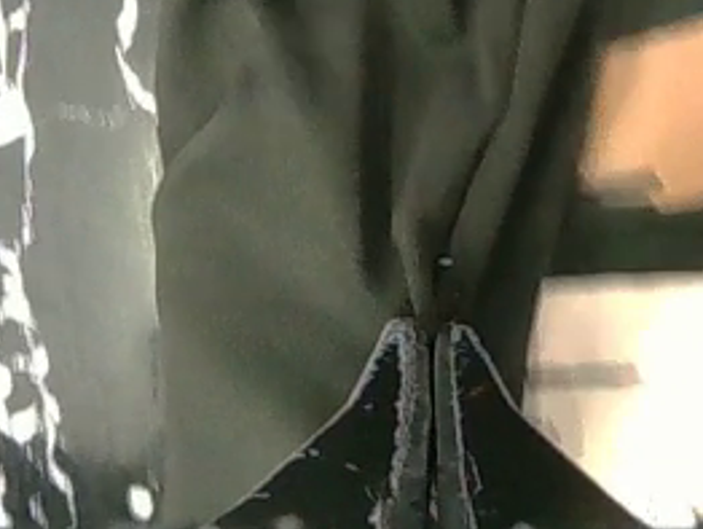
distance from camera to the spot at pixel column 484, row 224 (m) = 0.145
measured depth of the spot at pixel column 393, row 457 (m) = 0.097
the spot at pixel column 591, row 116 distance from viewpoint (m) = 0.143
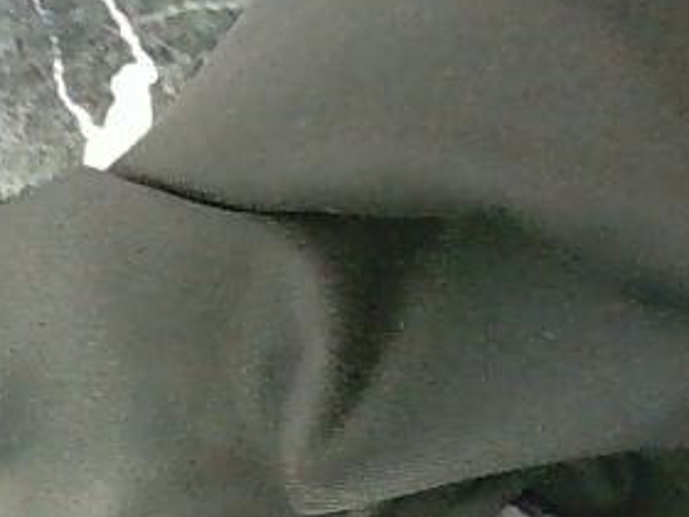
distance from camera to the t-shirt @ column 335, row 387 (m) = 0.132
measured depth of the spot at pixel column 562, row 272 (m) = 0.127
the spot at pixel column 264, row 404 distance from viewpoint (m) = 0.142
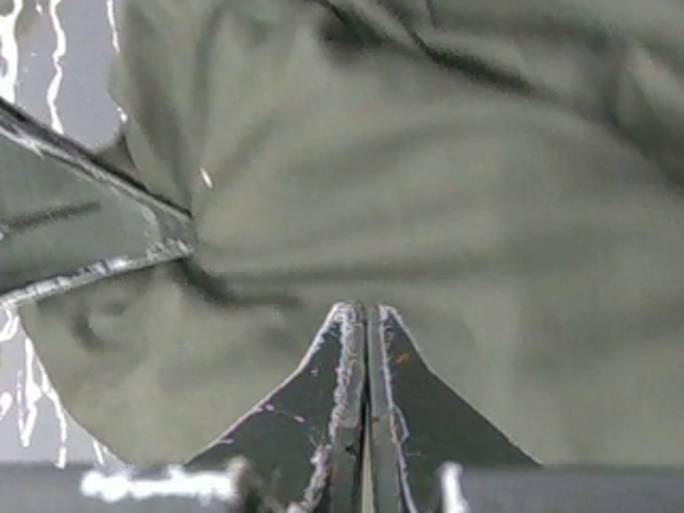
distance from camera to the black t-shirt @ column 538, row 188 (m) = 0.221
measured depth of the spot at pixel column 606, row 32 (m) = 0.221
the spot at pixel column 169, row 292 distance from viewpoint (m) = 0.290
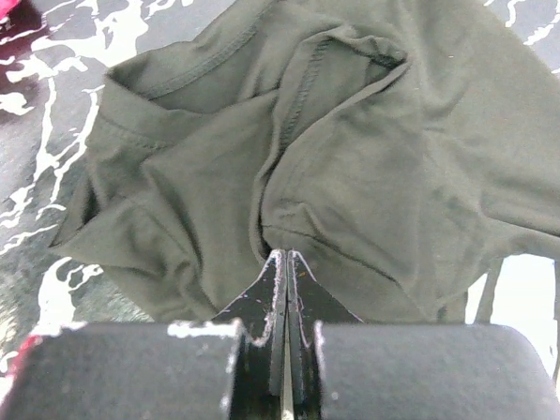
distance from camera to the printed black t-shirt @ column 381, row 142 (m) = 0.190
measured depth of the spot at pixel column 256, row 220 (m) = 0.173
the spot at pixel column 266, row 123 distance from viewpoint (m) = 0.181
